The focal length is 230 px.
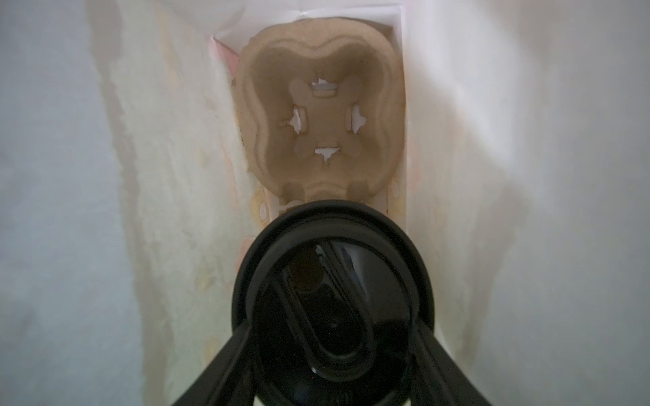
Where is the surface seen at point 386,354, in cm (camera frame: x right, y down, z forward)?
(2.1, 5.5, 8.6)

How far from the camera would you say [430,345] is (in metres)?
0.077

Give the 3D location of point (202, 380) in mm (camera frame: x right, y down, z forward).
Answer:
(-35, 47, 63)

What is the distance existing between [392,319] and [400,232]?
0.100 feet

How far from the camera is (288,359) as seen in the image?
0.283 ft

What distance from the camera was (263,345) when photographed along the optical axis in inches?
3.34

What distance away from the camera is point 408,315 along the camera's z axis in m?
0.085

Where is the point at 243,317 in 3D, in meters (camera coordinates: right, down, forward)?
(-0.034, 0.044, 0.090)

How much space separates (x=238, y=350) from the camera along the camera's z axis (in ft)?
0.248

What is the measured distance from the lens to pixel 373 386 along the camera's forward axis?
0.287ft

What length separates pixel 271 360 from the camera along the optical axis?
0.280 ft

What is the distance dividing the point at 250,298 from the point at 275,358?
0.93 inches

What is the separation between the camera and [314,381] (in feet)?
0.285

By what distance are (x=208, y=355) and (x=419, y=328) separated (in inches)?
7.34

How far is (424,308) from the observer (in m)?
0.093
